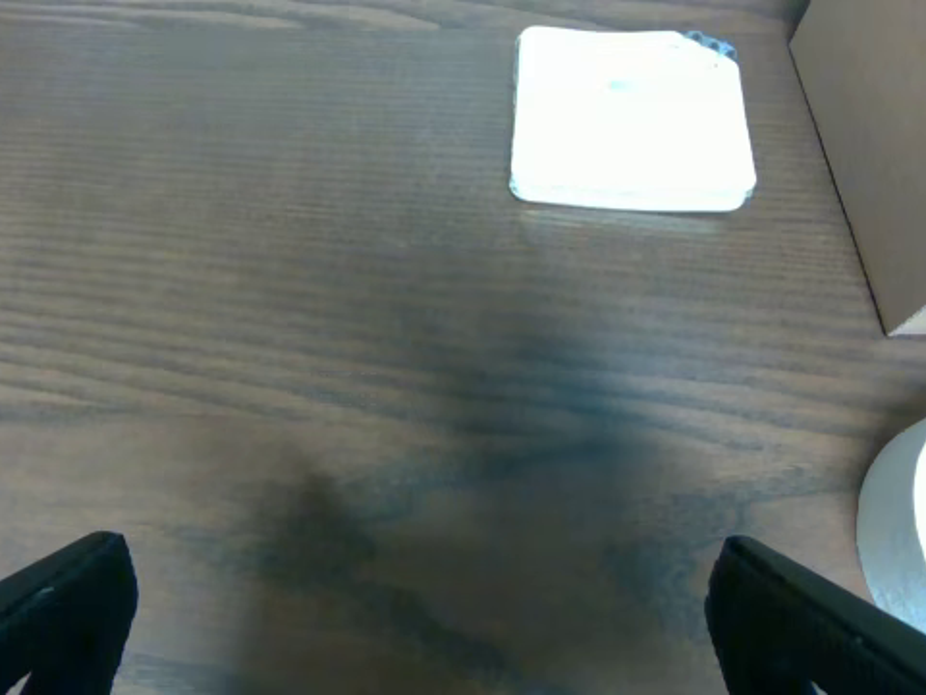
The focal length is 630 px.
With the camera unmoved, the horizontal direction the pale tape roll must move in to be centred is left.
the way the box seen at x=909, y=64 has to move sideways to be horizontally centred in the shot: left.
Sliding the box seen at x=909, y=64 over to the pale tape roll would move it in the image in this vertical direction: down.
